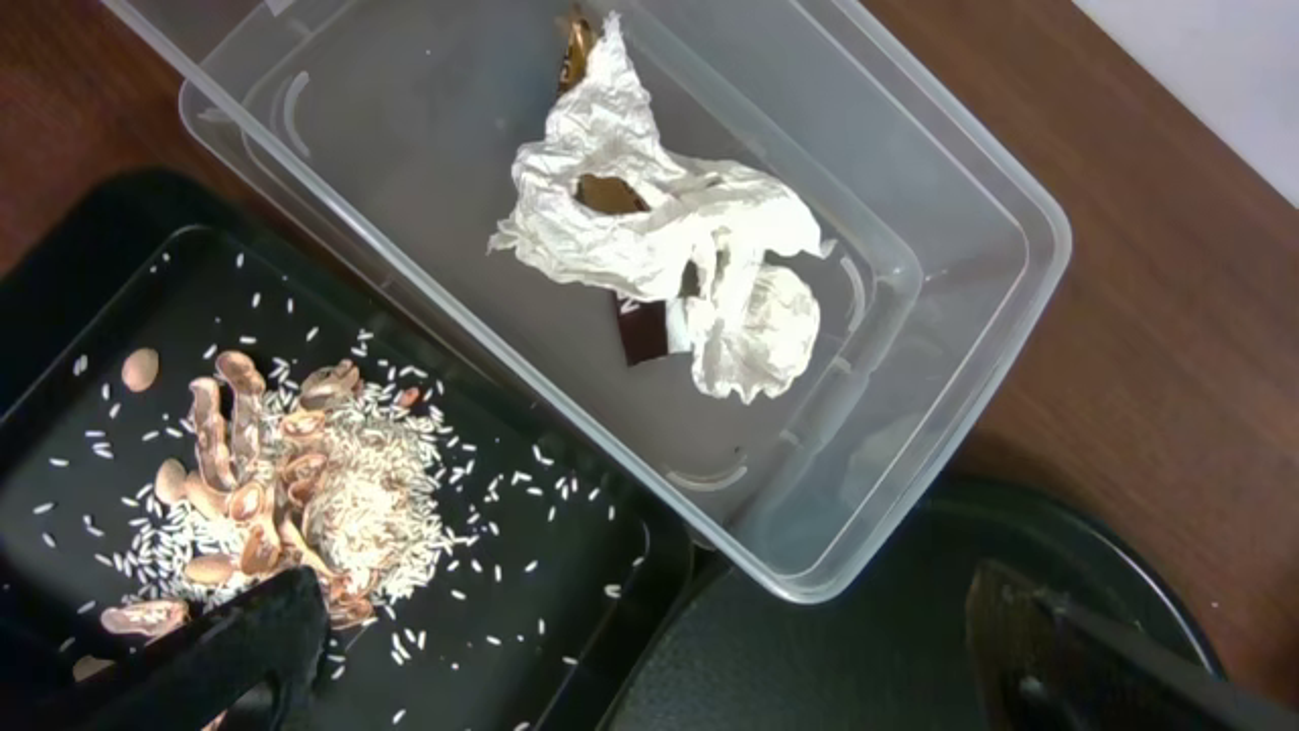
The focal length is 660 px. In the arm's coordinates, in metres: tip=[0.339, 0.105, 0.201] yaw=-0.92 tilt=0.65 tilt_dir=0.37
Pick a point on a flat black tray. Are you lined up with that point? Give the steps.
Flat black tray: at (530, 549)
Going straight down, the gripper lands at: (551, 513)
Offset right in the picture: about -0.009 m
Offset up in the picture: about -0.016 m
Picture right, in the arm's axes = (cos(yaw), sin(yaw)) = (cos(-0.92), sin(-0.92)) = (0.606, -0.796)
Picture up, in the arm's axes = (-sin(yaw), cos(yaw)) = (0.796, 0.606)
Move = offset right * picture right + offset up * picture up = -0.009 * (0.606, -0.796) + (-0.016) * (0.796, 0.606) = (-0.018, -0.003) m
Goal = tip + move = (0.339, 0.105) + (-0.018, -0.003) = (0.321, 0.102) m
Distance to move = sqrt((-0.018)^2 + (-0.003)^2) = 0.018 m
Lined up (within 0.02 m)? 0.018 < 0.02, so yes
